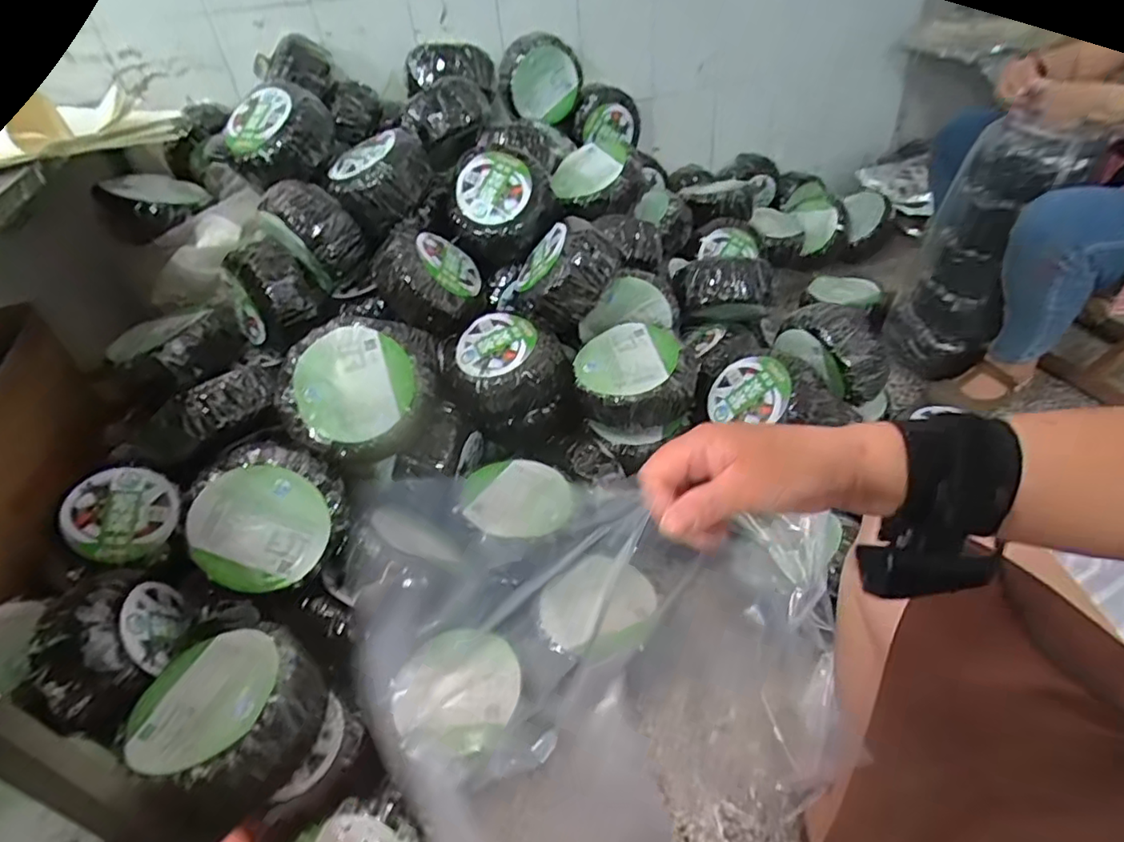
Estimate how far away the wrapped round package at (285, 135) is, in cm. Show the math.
Opposite edges: (222, 135), (334, 135)
True size ≈ 19.8 cm
Size in pixels = 334 − 222 = 112 px
Focal length ≈ 600 px
Distance = focal length × true size ÷ size in pixels = 600 × 19.8 ÷ 112 = 106.1 cm
